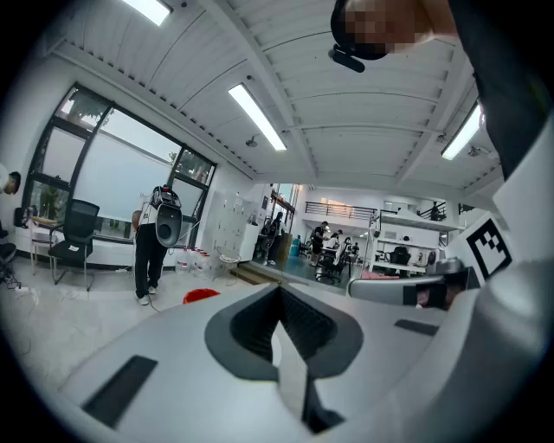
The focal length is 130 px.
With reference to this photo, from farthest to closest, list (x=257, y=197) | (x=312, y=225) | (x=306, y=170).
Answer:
1. (x=312, y=225)
2. (x=257, y=197)
3. (x=306, y=170)

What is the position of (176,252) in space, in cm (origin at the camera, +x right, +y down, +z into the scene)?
(-190.4, 58.4, 206.6)

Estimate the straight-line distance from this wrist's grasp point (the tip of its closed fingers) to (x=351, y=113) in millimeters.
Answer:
2058

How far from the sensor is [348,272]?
3776 mm

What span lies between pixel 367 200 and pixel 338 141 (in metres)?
4.96

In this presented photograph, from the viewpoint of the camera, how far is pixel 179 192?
90.10 inches

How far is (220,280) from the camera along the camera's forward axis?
229.7cm

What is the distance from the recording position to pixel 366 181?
2.44 m

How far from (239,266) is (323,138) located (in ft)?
10.76

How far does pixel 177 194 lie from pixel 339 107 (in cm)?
311.6

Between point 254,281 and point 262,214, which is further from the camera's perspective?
point 262,214

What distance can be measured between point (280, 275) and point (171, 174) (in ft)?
10.30

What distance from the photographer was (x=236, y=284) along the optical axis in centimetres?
233.5

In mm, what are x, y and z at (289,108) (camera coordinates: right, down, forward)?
(155, -1432, 1347)

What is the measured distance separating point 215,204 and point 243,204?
2.215ft

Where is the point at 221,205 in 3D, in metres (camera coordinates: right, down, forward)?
(-1.132, -0.319, 2.502)

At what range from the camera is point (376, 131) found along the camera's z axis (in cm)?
135.1

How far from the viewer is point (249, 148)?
8.351ft

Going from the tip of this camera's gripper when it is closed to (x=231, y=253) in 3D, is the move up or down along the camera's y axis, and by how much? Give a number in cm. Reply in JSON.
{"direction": "down", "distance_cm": 65.9}

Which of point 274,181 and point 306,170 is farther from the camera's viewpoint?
point 274,181

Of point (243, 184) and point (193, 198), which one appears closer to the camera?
point (193, 198)

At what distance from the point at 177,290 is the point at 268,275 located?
1.81 metres

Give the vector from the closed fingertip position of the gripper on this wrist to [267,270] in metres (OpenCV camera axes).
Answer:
(-0.241, 1.165, 2.995)

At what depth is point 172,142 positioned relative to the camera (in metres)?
1.90

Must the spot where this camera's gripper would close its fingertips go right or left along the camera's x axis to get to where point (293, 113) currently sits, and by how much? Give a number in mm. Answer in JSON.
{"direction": "right", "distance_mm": 201}

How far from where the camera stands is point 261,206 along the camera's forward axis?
4370 millimetres

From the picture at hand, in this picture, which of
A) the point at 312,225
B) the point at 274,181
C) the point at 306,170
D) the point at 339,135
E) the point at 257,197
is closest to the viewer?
the point at 339,135
